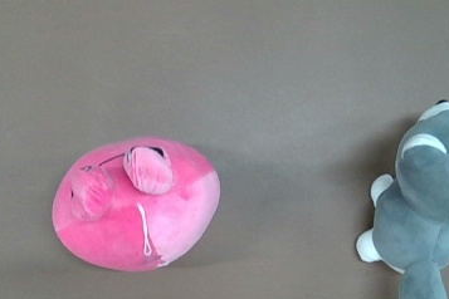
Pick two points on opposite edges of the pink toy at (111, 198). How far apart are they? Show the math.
Physical size ≈ 16.7 cm
Edges: (58, 188), (211, 218)
Size in the image = √((211 − 58)² + (218 − 188)²) = 156 px
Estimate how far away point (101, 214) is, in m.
0.475
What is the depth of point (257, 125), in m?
0.620
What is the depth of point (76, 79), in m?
0.620
